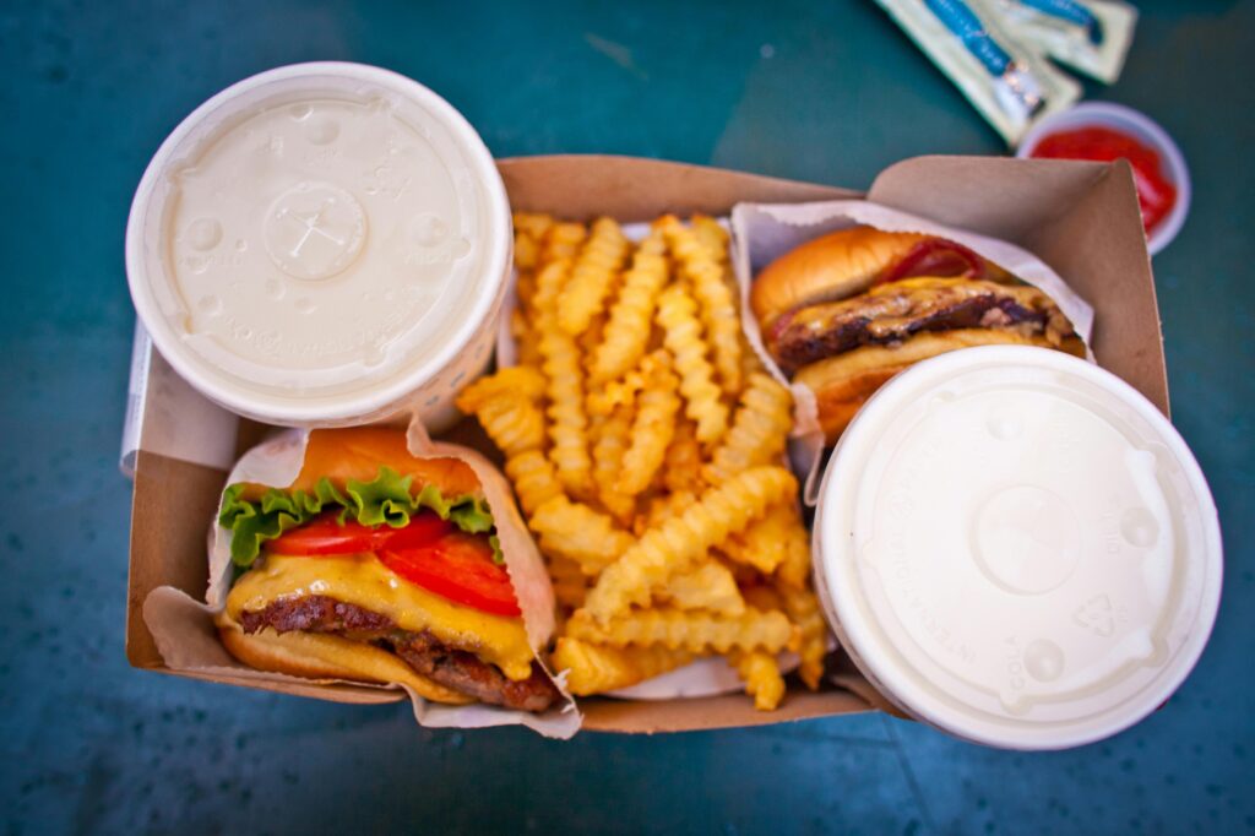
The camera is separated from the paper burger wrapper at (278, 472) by 27.3 centimetres.
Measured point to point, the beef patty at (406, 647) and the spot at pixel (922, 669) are 12.7 centimetres apart.
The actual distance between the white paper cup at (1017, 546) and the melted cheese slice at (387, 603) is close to 15.2 centimetres.
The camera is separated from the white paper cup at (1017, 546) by 24.0 centimetres.
